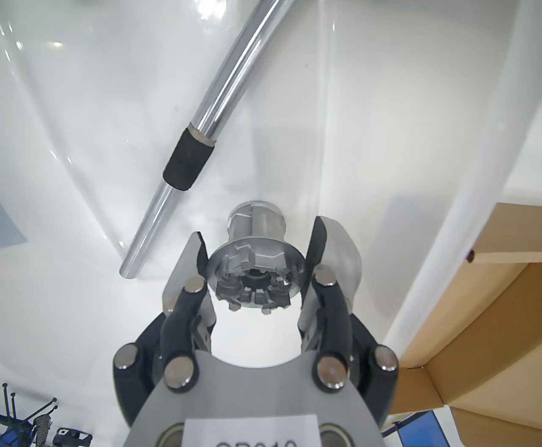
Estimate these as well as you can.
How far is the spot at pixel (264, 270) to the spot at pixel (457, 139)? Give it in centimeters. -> Roughly 16.3 cm.
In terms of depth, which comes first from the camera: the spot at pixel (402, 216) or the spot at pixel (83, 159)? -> The spot at pixel (83, 159).
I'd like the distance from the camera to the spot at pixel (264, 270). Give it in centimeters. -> Roughly 10.5 cm.
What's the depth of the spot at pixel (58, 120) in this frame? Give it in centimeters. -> Roughly 12.1 cm.
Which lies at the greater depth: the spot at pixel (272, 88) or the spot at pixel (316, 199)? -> The spot at pixel (316, 199).
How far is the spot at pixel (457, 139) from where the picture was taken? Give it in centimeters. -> Roughly 13.1 cm.
